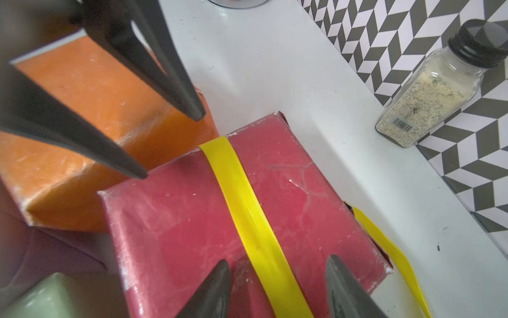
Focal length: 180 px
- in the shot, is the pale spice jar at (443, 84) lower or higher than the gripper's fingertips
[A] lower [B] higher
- B
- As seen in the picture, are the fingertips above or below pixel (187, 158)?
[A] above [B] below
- B
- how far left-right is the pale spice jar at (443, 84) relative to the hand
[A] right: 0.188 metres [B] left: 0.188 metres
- A
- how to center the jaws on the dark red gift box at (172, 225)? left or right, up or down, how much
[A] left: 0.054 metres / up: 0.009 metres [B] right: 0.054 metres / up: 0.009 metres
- A
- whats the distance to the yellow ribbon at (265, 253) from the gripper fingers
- 0.006 metres
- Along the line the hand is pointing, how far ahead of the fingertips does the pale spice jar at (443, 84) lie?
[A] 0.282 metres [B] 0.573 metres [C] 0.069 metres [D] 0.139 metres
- D
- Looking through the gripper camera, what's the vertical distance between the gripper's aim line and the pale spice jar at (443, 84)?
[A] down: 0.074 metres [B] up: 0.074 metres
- B
